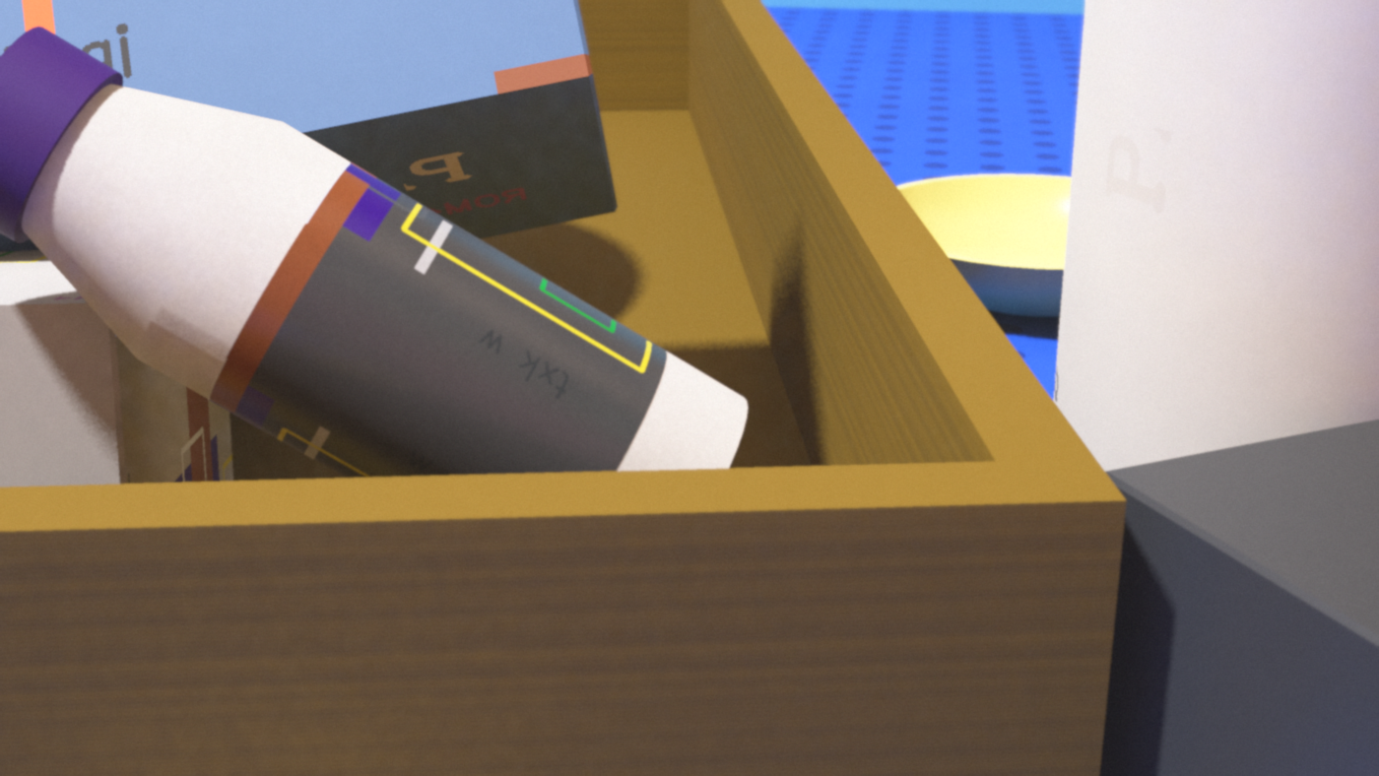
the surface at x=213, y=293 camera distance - 25.4 cm
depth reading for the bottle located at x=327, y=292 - 25.6 cm
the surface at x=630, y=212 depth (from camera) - 63.5 cm
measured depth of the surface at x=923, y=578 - 23.0 cm
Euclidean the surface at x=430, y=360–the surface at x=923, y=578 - 7.9 cm
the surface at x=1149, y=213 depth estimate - 28.3 cm
